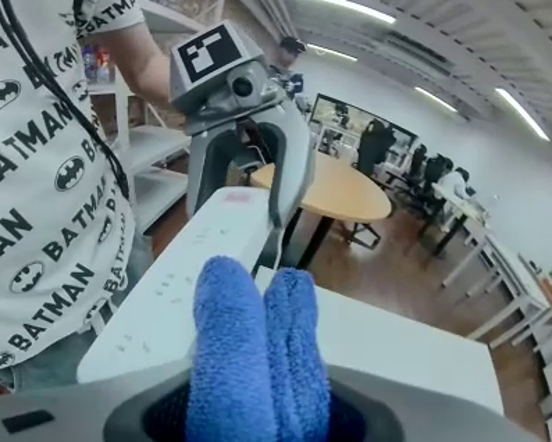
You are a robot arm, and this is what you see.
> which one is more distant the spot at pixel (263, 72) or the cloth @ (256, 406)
spot at pixel (263, 72)
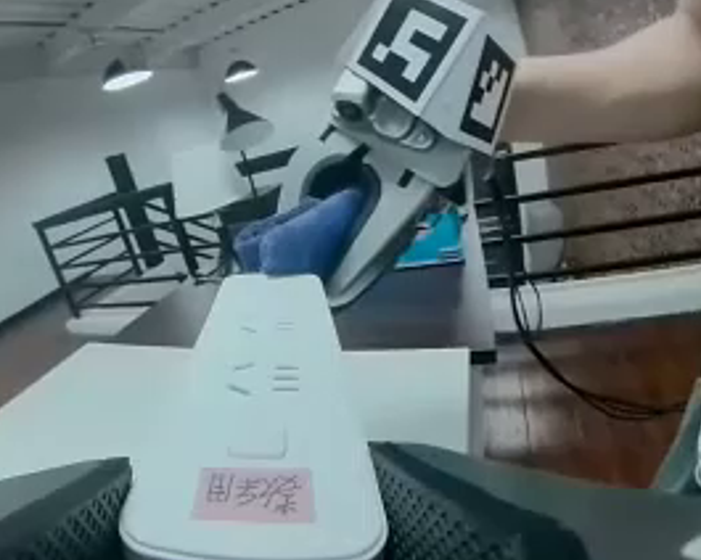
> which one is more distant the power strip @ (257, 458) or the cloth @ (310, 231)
cloth
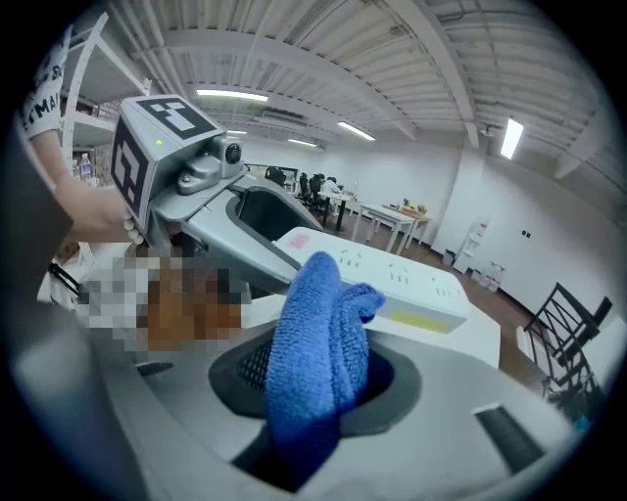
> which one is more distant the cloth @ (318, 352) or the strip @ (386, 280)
strip
